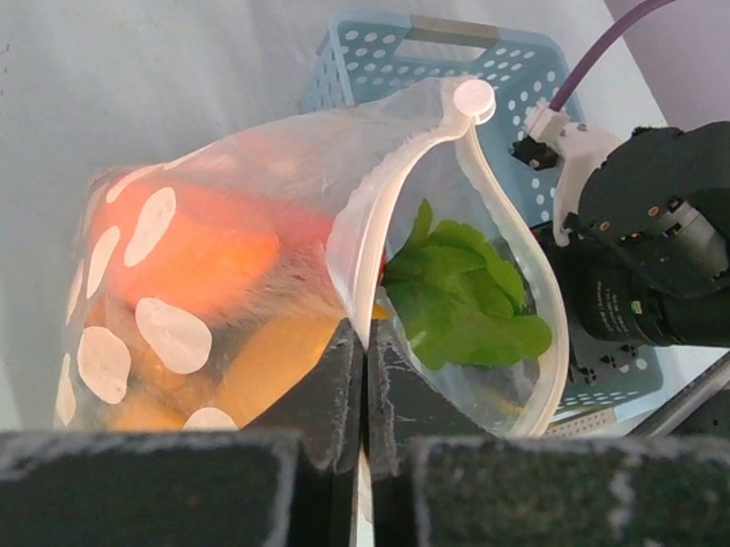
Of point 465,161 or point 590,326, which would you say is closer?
point 465,161

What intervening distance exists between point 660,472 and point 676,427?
0.57m

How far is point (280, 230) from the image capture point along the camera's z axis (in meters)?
0.17

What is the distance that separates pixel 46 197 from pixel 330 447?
0.33m

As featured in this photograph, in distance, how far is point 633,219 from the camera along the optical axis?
0.23m

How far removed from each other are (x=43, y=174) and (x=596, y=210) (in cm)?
30.4

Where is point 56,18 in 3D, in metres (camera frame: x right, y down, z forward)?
(-0.198, -0.164, 0.370)

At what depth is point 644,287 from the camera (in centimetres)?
28.5

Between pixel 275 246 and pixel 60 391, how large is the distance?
7.86 inches

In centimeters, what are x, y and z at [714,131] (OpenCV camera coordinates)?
(13.3, -5.4, 21.7)

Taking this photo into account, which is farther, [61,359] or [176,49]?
[176,49]

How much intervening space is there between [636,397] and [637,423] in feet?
0.43

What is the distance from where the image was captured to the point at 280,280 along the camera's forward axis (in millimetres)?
169

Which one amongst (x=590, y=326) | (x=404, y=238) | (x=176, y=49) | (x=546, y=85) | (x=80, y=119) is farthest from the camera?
(x=546, y=85)

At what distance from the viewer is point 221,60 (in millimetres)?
416

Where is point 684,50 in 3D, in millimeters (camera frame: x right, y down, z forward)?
(383, -267, 679)

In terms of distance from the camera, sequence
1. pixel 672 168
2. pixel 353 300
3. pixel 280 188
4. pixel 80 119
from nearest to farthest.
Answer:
pixel 353 300
pixel 280 188
pixel 672 168
pixel 80 119

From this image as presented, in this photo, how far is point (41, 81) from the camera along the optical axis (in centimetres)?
35.5

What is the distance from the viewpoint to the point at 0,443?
3.5 centimetres

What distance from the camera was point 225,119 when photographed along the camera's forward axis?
404 millimetres

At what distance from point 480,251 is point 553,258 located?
2.72 inches

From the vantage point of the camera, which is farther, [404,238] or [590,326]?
[590,326]

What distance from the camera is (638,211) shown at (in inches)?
8.94
